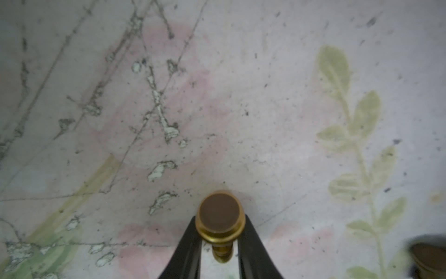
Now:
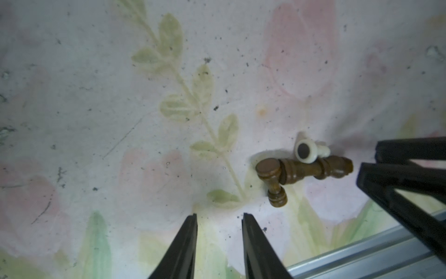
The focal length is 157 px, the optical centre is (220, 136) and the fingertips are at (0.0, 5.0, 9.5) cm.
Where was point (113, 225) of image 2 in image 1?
out of view
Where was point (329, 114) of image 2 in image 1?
out of view
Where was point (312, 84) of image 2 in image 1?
out of view
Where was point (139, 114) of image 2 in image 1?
[305, 189]
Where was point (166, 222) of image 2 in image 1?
out of view
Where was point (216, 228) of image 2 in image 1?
out of view
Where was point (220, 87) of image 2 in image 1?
[400, 169]
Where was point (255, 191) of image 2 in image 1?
[397, 272]
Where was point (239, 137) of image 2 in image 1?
[400, 220]
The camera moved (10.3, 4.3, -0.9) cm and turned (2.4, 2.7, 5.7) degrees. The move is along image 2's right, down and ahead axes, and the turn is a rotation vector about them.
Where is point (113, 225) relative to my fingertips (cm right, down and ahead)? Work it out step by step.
Same point in image 1: out of view, so can't triangulate
Depth by eye ≈ 11.7 cm
Right of the camera ≈ -8.0 cm
Down from the camera ≈ 6.2 cm
Offset = (right, down, depth) - fingertips = (-8.0, 6.2, 11.7) - (0.0, 5.0, 9.5) = (-8.0, 1.2, 2.2) cm
Between the fingers? no
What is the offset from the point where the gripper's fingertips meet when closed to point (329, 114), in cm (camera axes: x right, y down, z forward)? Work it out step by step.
Same point in image 1: out of view, so can't triangulate
Depth by eye ≈ 11.5 cm
Right of the camera = (x - centre x) · depth / focal length = (329 - 220) · 11.5 / 157 = 8.0 cm
Down from the camera = (y - centre y) · depth / focal length = (114 - 136) · 11.5 / 157 = -1.6 cm
Offset = (right, down, depth) - fingertips = (8.0, -1.6, 11.5) - (0.0, 5.0, 9.5) = (8.0, -6.6, 2.0) cm
Between the fingers? no
